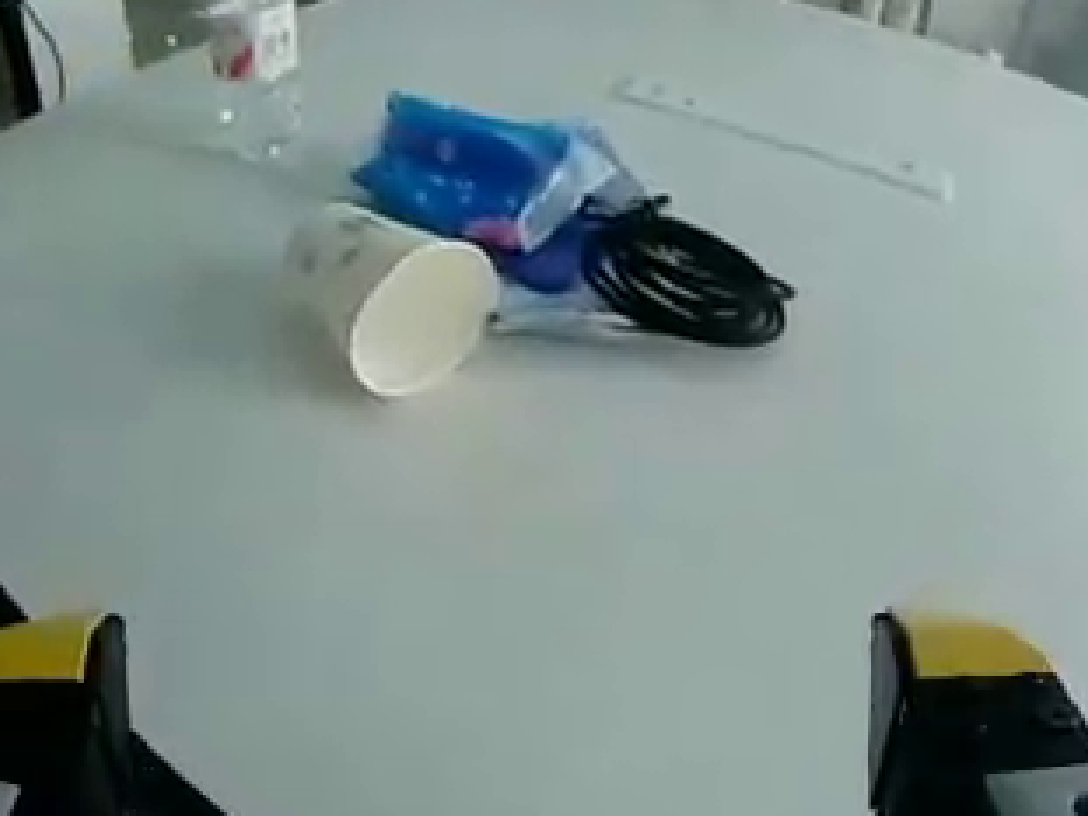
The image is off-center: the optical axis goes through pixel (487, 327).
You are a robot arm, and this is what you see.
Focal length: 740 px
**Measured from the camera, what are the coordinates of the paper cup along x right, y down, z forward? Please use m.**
(-0.038, -0.003, 0.302)

